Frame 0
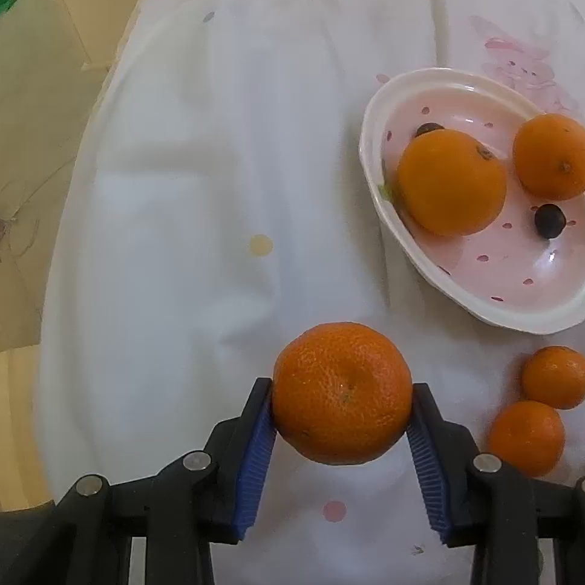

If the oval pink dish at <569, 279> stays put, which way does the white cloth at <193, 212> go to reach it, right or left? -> Right.
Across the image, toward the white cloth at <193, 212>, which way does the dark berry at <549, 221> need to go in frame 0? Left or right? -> Left.
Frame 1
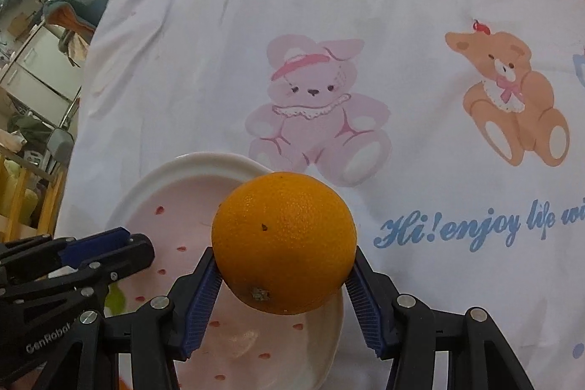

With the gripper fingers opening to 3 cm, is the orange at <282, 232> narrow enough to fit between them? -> No.
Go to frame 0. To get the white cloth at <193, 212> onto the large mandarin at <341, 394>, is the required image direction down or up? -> Down.
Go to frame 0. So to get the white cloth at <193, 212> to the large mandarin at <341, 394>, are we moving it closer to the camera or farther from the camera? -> Closer.
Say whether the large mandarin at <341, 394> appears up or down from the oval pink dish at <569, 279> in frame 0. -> Down.
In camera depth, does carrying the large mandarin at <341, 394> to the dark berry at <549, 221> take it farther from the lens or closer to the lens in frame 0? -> Farther.
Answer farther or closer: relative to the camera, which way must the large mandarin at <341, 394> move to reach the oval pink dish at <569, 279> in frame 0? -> Farther.
